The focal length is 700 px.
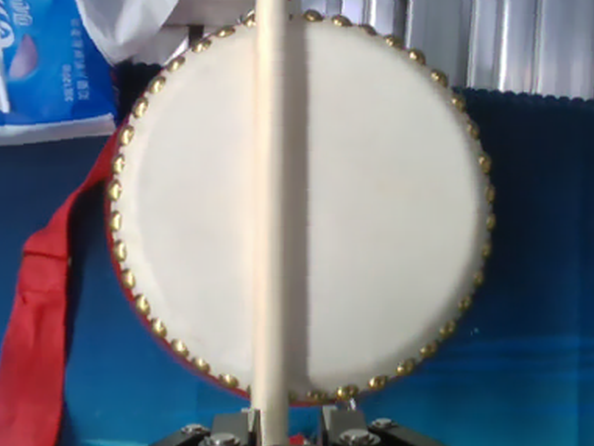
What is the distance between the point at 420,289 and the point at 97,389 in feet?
0.66

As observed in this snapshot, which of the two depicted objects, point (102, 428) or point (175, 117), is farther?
point (102, 428)

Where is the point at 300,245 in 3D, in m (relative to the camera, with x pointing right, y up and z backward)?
(0.001, -0.009, -0.288)

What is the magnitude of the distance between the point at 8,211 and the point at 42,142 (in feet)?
0.14

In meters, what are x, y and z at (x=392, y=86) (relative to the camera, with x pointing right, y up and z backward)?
(0.040, 0.058, -0.297)

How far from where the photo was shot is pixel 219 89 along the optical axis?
0.29 metres

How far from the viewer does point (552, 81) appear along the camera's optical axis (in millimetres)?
419

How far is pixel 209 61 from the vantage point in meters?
0.29

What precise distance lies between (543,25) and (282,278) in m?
0.25

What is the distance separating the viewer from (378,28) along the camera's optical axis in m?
0.41

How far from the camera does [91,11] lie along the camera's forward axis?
35.8 cm

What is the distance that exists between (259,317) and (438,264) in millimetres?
77

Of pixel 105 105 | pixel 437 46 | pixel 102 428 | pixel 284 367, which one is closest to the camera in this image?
pixel 284 367

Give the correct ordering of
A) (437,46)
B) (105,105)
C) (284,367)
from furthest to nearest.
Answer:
(437,46) → (105,105) → (284,367)

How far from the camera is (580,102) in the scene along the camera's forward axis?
41.7 cm

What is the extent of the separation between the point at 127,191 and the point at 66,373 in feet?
0.49

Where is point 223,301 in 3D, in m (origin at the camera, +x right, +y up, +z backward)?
(-0.030, -0.032, -0.285)

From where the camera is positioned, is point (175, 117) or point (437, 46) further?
point (437, 46)

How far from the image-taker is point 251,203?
289 mm

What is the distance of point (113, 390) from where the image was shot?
391mm

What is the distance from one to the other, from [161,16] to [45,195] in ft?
0.39

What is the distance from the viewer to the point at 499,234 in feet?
1.34

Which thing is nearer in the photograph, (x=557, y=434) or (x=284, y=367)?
(x=284, y=367)
